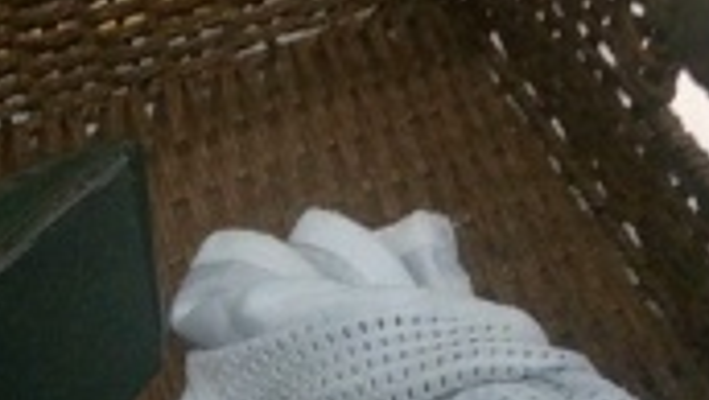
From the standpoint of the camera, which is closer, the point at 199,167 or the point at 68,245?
the point at 68,245

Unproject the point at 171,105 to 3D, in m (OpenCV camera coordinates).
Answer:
(-0.066, -0.036, 0.349)

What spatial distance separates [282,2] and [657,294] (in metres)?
0.18

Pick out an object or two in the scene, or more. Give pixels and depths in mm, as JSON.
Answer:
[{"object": "wicker basket", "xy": [550, 22], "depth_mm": 280}]

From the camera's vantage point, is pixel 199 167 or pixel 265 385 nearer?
pixel 265 385

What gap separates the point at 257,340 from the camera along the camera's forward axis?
0.659 ft

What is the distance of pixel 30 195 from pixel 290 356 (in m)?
0.12

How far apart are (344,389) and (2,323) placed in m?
0.12

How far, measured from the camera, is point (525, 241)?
0.29m

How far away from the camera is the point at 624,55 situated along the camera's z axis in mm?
237

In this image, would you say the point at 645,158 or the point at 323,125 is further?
the point at 323,125

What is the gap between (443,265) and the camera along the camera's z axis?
26.5cm

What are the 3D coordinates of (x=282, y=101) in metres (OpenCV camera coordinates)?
(-0.026, -0.037, 0.345)

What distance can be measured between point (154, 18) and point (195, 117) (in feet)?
0.13

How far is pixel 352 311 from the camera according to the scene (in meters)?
0.19

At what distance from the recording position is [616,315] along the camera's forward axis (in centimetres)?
27.0

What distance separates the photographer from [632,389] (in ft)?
0.83

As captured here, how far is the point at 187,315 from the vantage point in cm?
23.1
